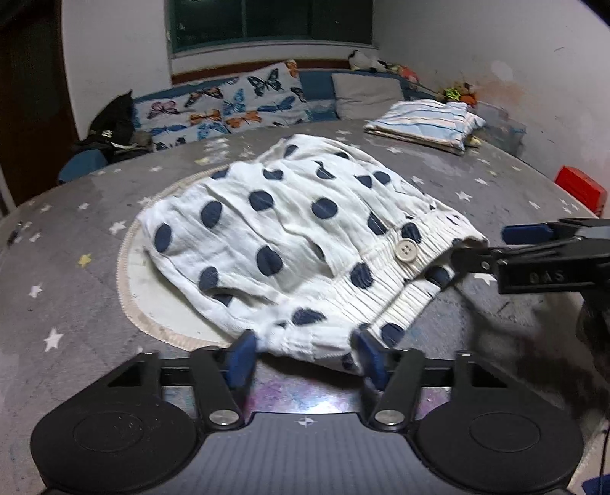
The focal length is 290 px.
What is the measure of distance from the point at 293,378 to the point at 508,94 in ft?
7.17

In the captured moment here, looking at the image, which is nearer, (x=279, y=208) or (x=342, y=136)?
(x=279, y=208)

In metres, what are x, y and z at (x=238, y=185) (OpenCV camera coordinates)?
(-0.053, -0.063, 0.209)

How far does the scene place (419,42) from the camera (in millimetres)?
1797

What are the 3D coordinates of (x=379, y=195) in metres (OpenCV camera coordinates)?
(0.059, -0.058, 0.223)

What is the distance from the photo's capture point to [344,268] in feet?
0.64

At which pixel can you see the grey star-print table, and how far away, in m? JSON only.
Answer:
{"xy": [76, 267], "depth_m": 0.229}

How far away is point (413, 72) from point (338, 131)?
7.389 ft

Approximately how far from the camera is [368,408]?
13.9 centimetres

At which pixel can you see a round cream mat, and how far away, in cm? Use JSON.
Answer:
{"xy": [153, 305], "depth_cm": 19.6}

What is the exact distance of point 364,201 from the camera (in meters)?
0.22

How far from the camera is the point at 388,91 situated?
1.84 metres

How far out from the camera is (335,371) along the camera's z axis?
158 mm

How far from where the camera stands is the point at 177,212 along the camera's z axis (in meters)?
0.21

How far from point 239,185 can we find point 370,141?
0.35 meters

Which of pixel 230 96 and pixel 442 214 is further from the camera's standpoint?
pixel 230 96

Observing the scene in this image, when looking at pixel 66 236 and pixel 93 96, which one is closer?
pixel 66 236

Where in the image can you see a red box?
[580, 187]

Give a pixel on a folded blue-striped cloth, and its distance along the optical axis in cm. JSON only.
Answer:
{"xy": [427, 120], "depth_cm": 47.2}

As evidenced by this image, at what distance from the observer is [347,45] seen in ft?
7.13

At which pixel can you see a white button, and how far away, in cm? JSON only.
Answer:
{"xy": [406, 249], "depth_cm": 19.7}

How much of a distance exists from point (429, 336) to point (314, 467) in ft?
0.50
